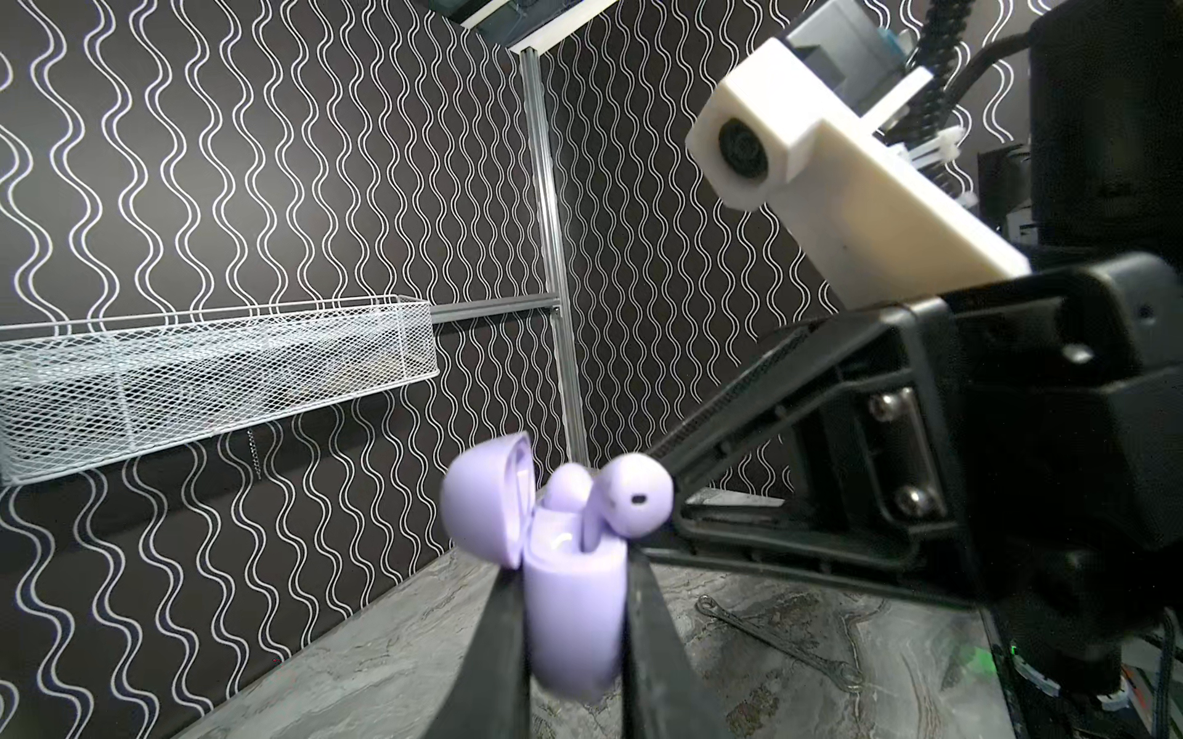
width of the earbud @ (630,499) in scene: 1.9 cm
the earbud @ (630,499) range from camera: 8.3 cm
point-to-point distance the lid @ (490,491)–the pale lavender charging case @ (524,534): 1.2 cm
